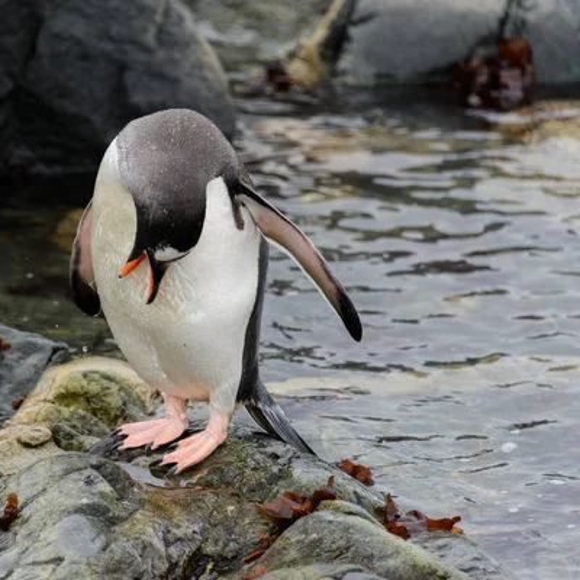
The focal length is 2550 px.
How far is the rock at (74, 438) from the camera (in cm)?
1221.9
